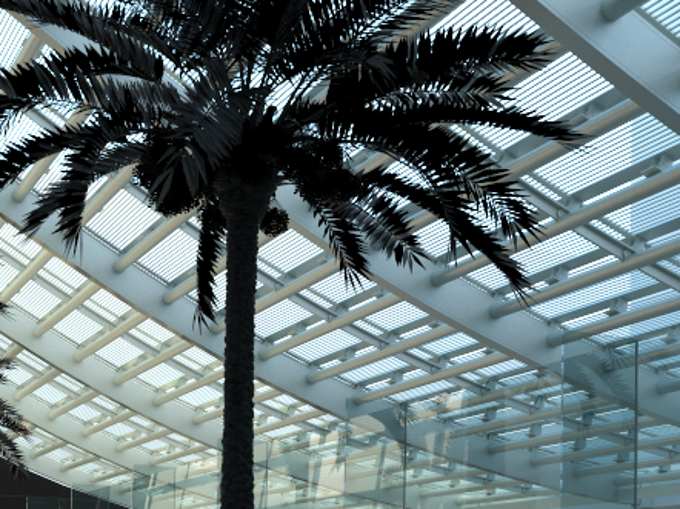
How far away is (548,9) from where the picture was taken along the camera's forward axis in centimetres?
1170

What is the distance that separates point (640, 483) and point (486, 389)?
6.14 feet

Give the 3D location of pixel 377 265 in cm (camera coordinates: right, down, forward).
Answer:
(48, 15, 1749)

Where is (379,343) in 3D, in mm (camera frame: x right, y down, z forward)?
(607, 1375, 20837)

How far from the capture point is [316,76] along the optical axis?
1018 centimetres

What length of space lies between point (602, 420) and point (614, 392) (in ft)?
0.61

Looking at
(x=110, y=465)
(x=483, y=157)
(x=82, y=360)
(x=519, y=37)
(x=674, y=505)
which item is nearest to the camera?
(x=674, y=505)

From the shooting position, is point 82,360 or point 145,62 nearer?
point 145,62

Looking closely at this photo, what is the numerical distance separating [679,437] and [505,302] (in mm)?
10429

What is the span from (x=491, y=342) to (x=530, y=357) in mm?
595

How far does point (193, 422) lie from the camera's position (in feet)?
94.2

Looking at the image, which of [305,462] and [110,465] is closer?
[305,462]

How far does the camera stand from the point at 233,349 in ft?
34.1

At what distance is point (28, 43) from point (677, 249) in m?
8.37

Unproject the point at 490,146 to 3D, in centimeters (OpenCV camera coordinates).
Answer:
(163, -113, 1507)

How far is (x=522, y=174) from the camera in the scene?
1456 centimetres

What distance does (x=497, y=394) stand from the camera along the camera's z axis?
9.12 metres

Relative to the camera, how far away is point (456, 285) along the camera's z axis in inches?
706

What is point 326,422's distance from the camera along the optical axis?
1057 inches

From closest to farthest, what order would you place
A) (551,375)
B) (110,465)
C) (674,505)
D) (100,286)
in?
1. (674,505)
2. (551,375)
3. (100,286)
4. (110,465)

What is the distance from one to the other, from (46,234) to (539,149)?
10.4 m

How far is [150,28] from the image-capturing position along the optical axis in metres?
11.6

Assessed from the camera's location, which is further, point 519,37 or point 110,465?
point 110,465
